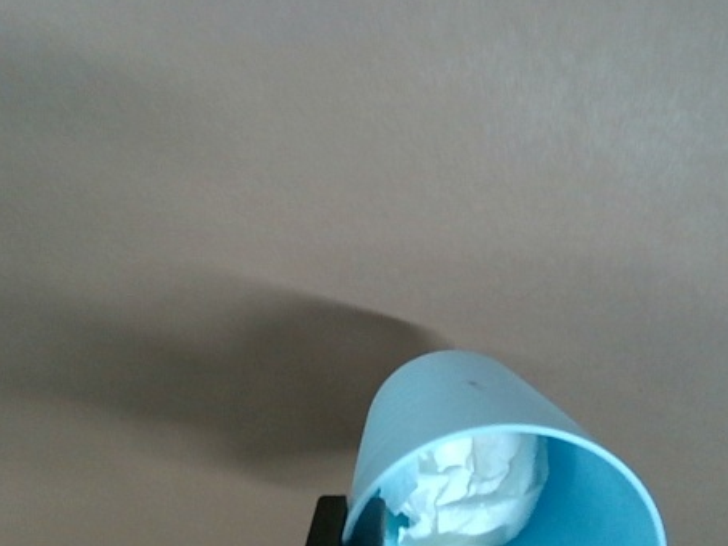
(1) Along the viewing direction, how far away is the cup wall at pixel [465, 395]? Answer in centimeters.
Solution: 16.1 cm
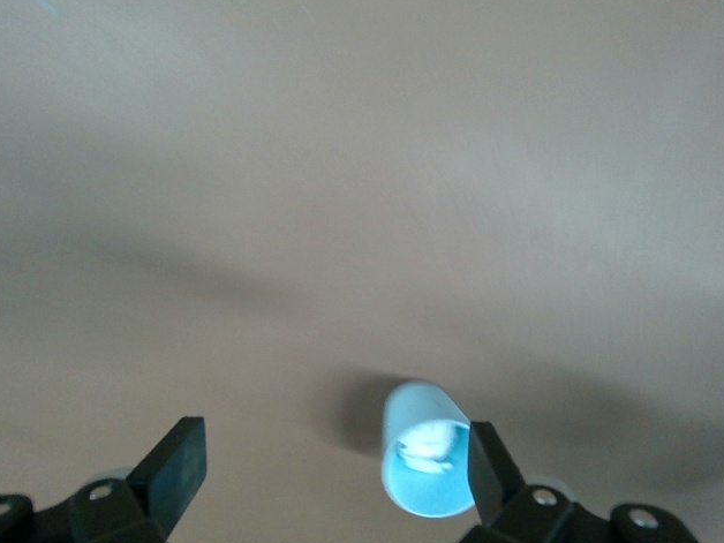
(2) Along the viewing direction, how far away is the point at [317, 54]? Answer in centimeters.
Solution: 32.1 cm
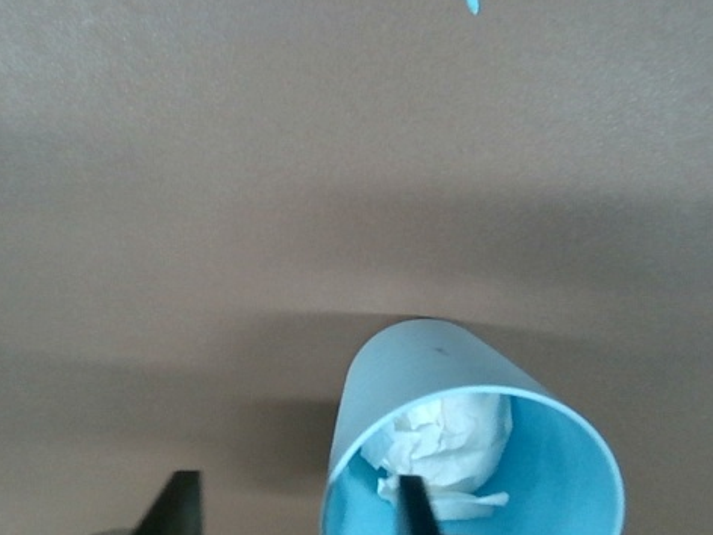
(3) Along the viewing direction, how far away is the point at [683, 265]? Answer in centimeters.
Solution: 21.9 cm
